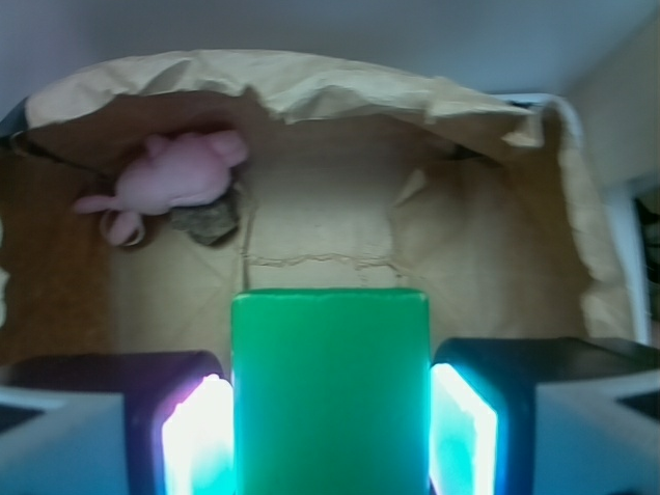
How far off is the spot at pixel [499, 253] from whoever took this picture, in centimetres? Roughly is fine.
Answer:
About 25 centimetres.
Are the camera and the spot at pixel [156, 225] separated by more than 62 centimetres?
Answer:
No.
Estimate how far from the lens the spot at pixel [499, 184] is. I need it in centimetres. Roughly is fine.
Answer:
About 26 centimetres.
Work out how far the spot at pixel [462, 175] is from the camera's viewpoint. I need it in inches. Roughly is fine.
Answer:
About 10 inches.
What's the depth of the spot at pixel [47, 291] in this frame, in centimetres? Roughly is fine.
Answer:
About 20 centimetres.
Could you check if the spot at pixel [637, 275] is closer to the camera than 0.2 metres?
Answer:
No.
